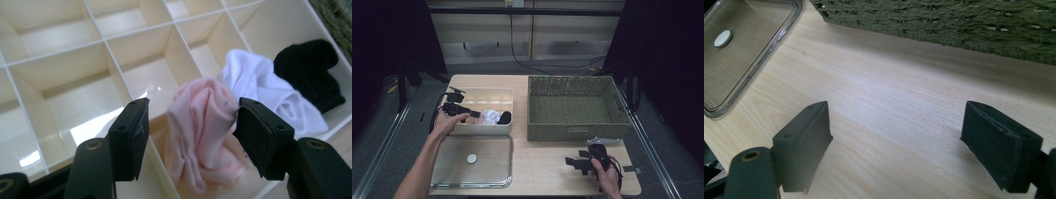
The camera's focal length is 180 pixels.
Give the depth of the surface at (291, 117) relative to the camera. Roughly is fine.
The z-distance from the camera to the surface at (291, 117) is 13cm.
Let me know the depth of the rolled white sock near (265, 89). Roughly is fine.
From the viewpoint of this photo, the rolled white sock near (265, 89) is 15cm away.
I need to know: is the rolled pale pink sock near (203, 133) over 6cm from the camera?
Yes.
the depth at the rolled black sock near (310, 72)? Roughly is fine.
The depth of the rolled black sock near (310, 72) is 16cm.
